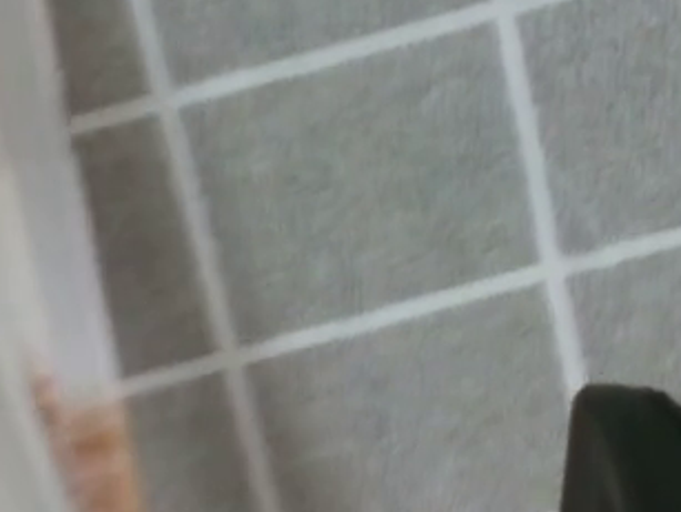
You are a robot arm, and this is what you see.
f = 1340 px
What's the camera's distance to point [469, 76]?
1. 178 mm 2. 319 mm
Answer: 1
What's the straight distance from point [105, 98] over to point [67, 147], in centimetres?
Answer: 0.8 cm.
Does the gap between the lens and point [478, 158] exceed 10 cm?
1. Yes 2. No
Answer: 1
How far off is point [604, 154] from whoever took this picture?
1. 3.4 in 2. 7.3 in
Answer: 2
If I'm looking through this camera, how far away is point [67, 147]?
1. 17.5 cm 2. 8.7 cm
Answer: 1
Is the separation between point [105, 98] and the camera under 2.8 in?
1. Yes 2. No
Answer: 2
